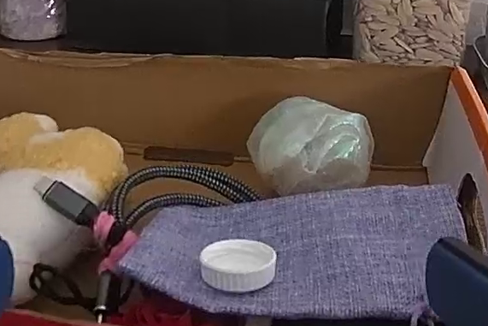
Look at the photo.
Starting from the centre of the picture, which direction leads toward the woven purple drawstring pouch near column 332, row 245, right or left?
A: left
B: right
B: right
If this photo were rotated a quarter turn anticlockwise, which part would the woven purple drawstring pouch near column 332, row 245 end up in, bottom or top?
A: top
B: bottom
A: top
